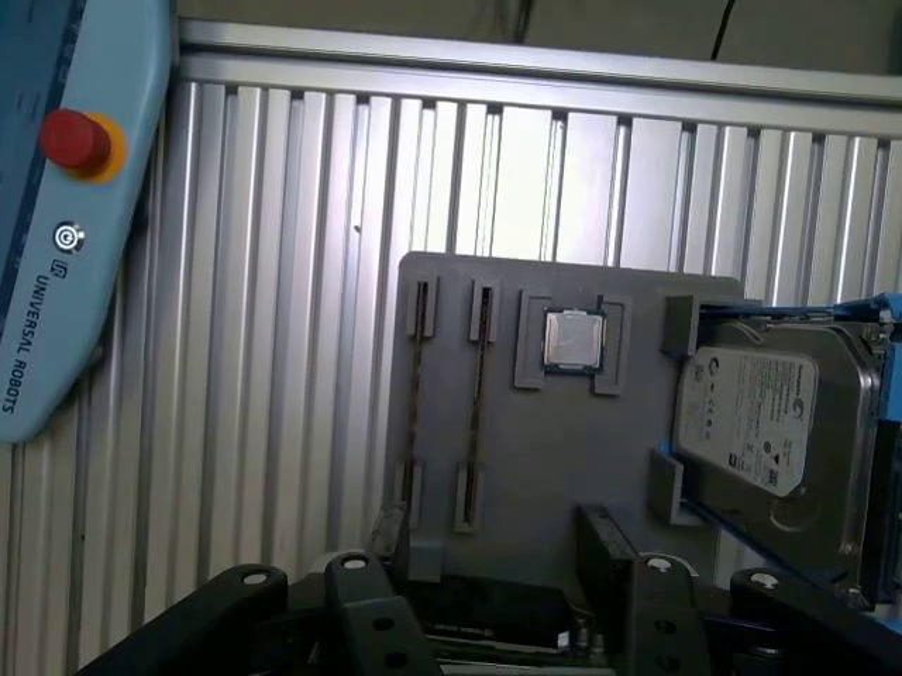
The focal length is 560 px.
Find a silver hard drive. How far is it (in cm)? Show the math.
Pixel: (761, 421)
Edge pixels: (772, 556), (796, 318)
Size in the image = sqrt((796 - 772)**2 + (556 - 318)**2) = 239 px
True size ~ 10.0 cm
Depth = focal length * true size / size in the image = 560 * 10.0 / 239 = 23.4 cm
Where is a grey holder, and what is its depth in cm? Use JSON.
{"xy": [564, 465], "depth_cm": 33.4}
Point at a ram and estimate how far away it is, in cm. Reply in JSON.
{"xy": [475, 433], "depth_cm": 33.1}
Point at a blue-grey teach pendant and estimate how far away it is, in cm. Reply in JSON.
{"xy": [57, 213], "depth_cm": 29.3}
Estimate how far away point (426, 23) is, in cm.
33.4
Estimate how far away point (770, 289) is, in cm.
33.7
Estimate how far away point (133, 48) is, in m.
0.283
